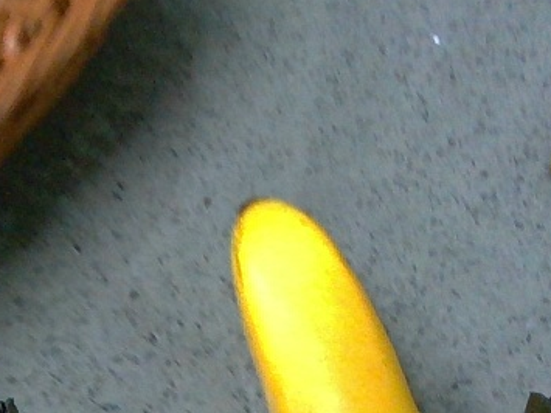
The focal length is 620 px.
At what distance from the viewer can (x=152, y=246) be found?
0.212m

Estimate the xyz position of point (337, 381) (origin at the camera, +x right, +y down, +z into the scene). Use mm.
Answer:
(15, 42, 149)

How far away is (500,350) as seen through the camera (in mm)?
201

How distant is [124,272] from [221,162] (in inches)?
2.22

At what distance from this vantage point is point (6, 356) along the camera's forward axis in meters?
0.186

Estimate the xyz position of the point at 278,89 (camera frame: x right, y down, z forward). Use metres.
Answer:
(0.001, -0.046, 0.254)

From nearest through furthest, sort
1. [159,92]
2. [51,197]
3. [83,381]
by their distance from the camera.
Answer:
[83,381], [51,197], [159,92]

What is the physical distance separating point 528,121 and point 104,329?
0.175 metres

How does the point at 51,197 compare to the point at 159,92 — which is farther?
the point at 159,92

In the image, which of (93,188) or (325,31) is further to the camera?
(325,31)

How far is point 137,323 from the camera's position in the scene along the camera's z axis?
196 mm

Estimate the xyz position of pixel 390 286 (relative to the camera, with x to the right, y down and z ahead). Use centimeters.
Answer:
(3.8, 2.7, 21.0)

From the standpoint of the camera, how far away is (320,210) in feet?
0.737

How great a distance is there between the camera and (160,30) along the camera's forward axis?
26.9 cm

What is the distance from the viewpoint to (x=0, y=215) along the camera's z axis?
214 millimetres

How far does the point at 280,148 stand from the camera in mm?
238

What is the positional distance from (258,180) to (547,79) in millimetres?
123

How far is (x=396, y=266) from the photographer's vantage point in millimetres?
214

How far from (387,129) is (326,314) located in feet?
0.349

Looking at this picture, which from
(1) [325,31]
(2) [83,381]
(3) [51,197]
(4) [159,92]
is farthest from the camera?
(1) [325,31]

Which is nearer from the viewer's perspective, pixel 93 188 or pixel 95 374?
pixel 95 374

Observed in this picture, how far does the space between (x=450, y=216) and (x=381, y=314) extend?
47 mm

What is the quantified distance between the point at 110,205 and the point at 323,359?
0.105 metres
